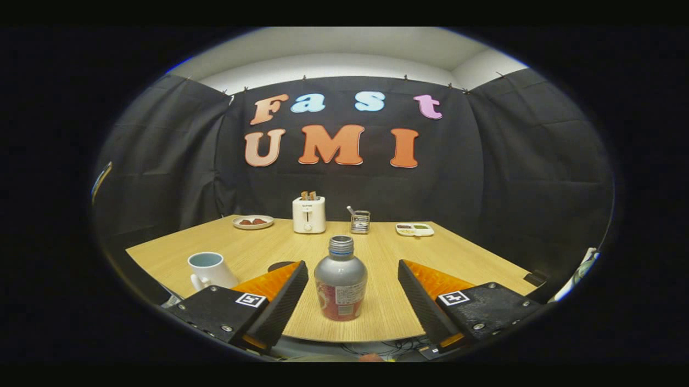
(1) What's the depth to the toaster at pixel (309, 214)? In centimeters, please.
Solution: 71cm
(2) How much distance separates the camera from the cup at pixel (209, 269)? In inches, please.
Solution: 8in
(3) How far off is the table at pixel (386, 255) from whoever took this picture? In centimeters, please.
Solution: 51cm
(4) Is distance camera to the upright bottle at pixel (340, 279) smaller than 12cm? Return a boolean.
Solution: false
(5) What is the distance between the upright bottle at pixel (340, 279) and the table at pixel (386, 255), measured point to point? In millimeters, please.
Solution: 360mm
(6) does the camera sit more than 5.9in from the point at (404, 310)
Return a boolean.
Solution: true
